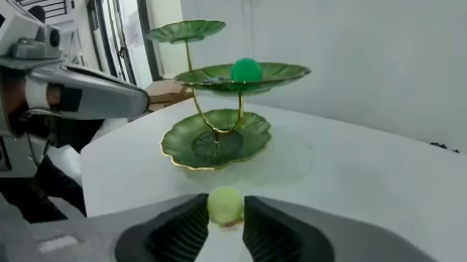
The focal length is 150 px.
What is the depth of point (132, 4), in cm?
138.9
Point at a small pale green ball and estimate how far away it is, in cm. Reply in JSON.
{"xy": [225, 206], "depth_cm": 8.4}
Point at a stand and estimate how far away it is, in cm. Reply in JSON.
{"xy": [216, 138], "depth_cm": 35.2}
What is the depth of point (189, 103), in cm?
70.7
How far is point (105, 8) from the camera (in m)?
1.83
